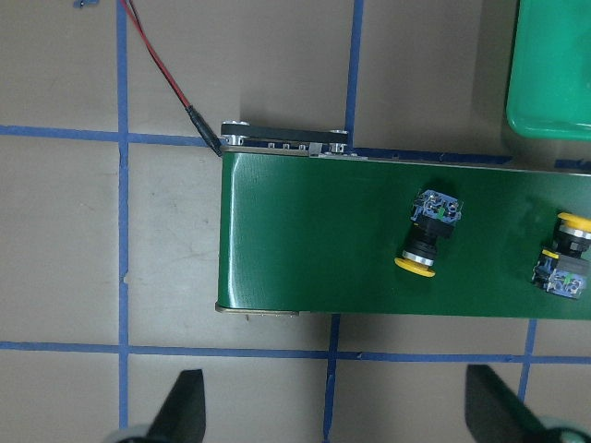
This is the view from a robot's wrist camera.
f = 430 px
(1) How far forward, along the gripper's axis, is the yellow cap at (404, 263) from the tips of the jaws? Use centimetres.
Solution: 24.2 centimetres.
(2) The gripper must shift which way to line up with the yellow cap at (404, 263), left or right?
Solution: Right.
